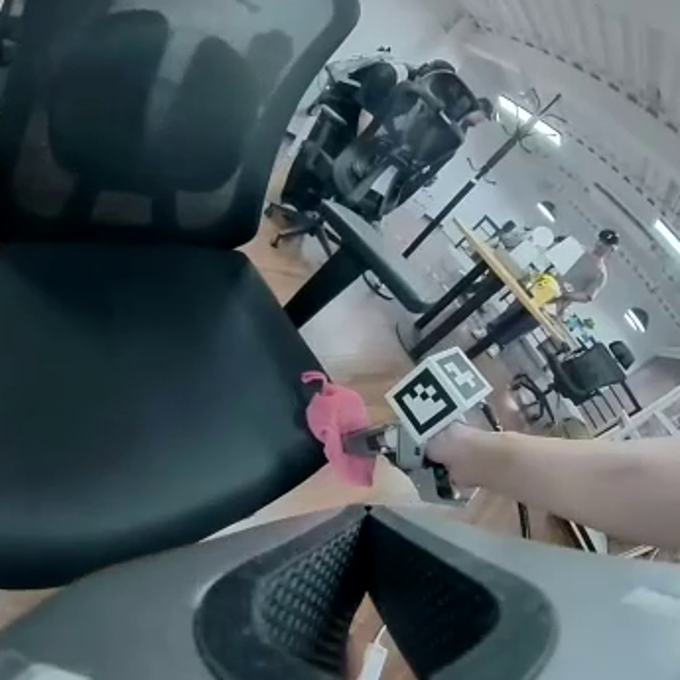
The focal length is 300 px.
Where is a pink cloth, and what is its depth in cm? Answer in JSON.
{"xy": [338, 410], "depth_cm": 40.2}
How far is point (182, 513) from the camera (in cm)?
25.8
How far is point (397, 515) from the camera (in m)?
0.099
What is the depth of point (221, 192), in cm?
42.5
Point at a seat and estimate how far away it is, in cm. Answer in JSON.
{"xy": [117, 365], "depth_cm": 28.4}
